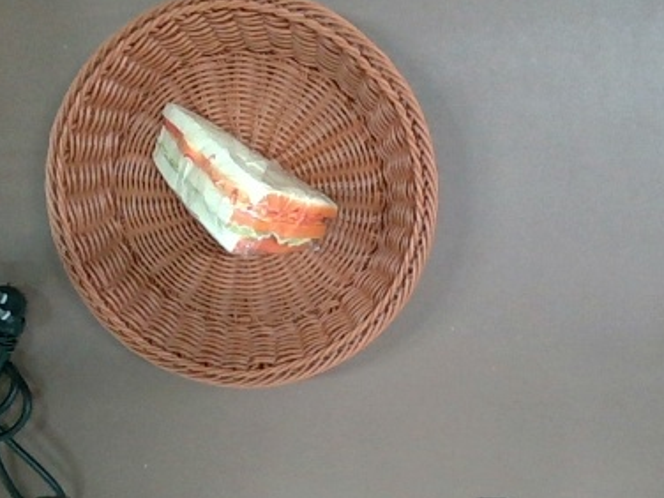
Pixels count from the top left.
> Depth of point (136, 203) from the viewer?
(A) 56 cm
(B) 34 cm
(A)
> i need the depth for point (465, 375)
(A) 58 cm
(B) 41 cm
(A)
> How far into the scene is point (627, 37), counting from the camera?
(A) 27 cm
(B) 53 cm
(B)
